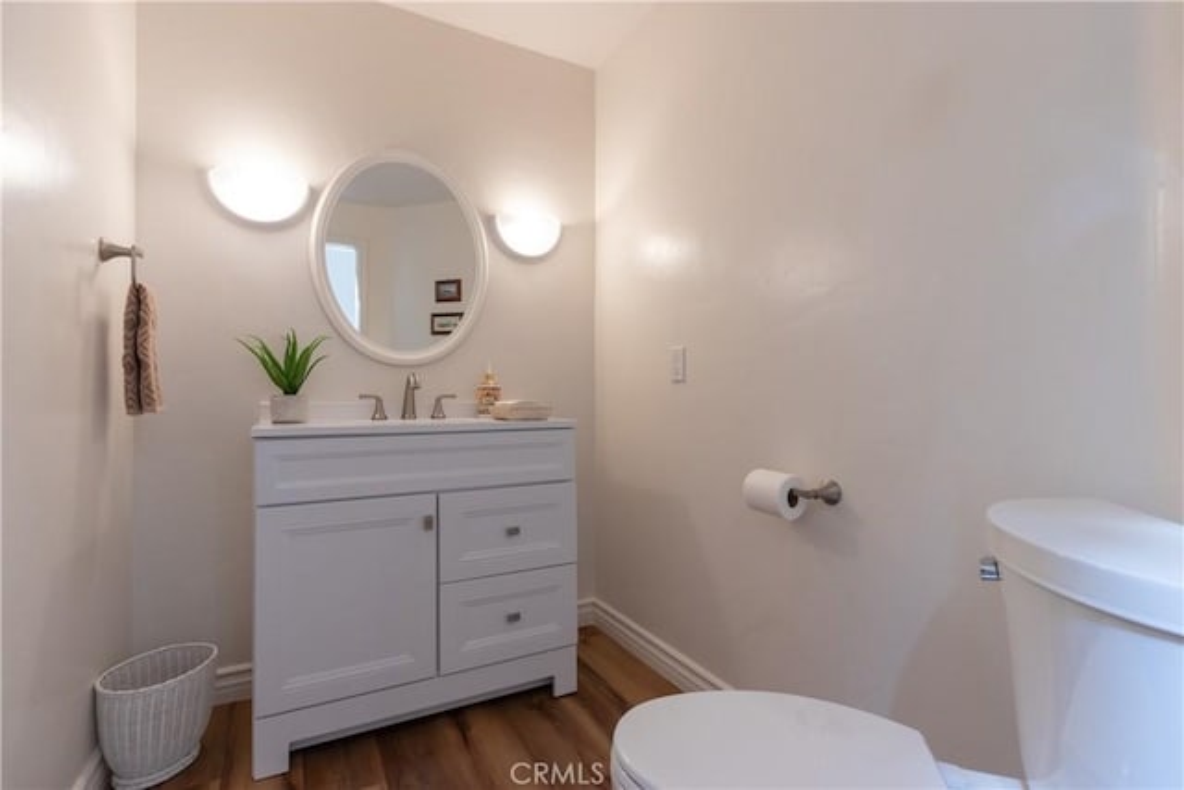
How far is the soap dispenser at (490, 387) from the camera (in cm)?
202.1
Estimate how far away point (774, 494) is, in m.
1.286
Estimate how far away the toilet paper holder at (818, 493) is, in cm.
126.3
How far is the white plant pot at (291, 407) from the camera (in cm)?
162.6
